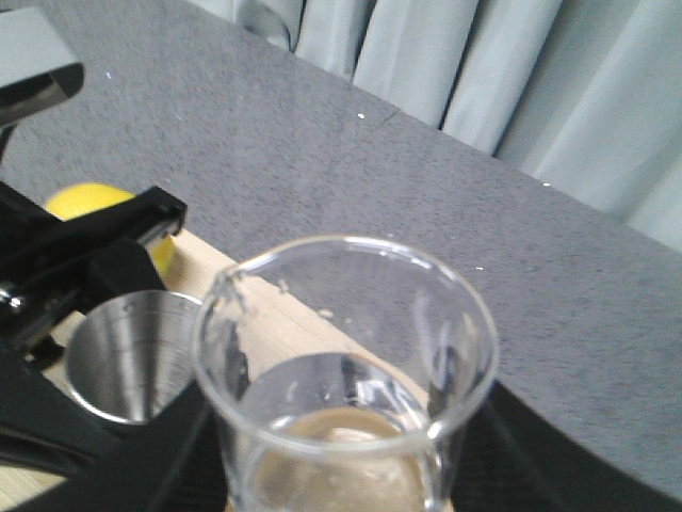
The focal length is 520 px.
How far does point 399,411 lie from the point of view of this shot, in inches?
Roughly 4.7 in.
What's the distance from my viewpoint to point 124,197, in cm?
Roughly 32.7 cm.
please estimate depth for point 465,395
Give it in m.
Roughly 0.096 m.
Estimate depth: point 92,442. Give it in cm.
Roughly 15.1 cm.
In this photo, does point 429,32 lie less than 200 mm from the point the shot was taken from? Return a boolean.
False
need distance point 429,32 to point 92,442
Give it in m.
Roughly 0.502 m.
